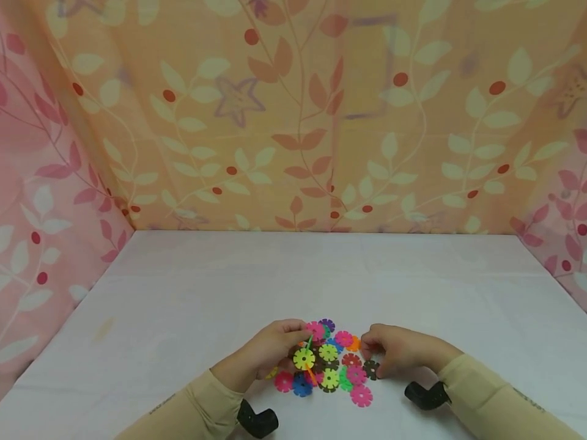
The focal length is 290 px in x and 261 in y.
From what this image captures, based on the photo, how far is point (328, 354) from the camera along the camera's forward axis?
493mm

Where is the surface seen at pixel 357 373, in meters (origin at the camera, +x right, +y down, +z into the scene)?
(0.103, 0.276, 0.466)

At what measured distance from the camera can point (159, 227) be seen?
79.2cm

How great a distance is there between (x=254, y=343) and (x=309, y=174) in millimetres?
398

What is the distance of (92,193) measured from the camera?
1.996ft

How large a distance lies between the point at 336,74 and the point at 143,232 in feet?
2.137

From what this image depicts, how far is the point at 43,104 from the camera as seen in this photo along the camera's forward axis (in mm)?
501

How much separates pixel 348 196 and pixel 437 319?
34.0cm

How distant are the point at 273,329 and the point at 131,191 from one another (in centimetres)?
52.9

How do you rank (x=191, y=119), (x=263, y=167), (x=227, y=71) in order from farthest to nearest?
(x=263, y=167), (x=191, y=119), (x=227, y=71)

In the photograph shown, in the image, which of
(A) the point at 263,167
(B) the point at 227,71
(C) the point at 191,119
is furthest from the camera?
(A) the point at 263,167

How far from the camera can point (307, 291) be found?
0.601 metres

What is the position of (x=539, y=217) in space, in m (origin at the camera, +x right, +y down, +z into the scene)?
(0.565, -0.008, 0.677)

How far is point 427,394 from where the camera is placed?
40.1 centimetres

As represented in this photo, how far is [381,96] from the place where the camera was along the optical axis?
0.535 metres

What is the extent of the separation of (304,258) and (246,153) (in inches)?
11.78

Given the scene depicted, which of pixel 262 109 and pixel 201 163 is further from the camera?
pixel 201 163

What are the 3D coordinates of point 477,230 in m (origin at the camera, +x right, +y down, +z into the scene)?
(0.470, 0.030, 0.748)

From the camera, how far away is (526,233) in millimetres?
714

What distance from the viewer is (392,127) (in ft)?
1.865

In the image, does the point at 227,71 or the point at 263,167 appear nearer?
the point at 227,71

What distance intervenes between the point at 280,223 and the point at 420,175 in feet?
1.169

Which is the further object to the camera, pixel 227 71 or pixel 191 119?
pixel 191 119
